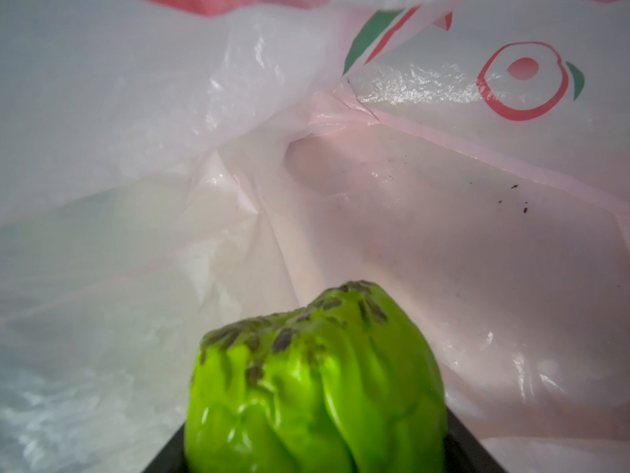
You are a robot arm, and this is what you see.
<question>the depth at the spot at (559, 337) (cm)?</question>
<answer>16.9</answer>
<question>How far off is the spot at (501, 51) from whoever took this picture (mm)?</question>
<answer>210</answer>
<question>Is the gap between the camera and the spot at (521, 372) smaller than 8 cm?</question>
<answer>Nope.</answer>
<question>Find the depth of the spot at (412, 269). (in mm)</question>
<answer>202</answer>
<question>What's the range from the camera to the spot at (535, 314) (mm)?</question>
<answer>175</answer>
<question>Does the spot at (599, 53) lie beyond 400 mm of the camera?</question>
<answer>Nope.</answer>
